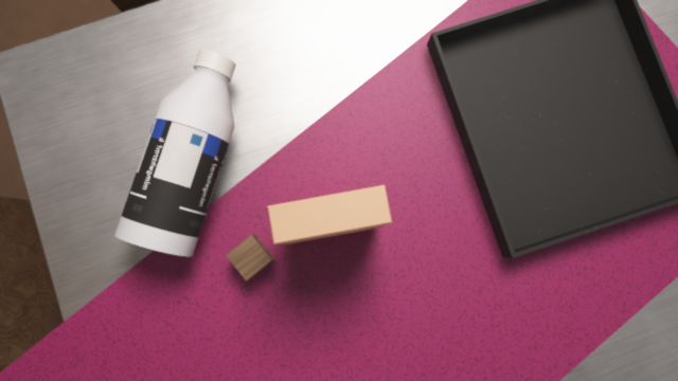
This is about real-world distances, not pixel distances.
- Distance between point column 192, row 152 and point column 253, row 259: 9.2 centimeters
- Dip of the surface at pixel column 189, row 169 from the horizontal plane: 31 deg
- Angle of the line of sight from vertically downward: 6 deg
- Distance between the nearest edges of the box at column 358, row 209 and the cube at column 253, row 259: 1.7 centimeters
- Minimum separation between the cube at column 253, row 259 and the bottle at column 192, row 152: 2.4 centimeters
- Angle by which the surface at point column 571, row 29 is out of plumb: 90 deg
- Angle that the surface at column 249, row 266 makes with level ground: 0 deg
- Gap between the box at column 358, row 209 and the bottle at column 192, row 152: 5.6 centimeters
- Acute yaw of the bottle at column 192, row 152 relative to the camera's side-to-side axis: 73 deg
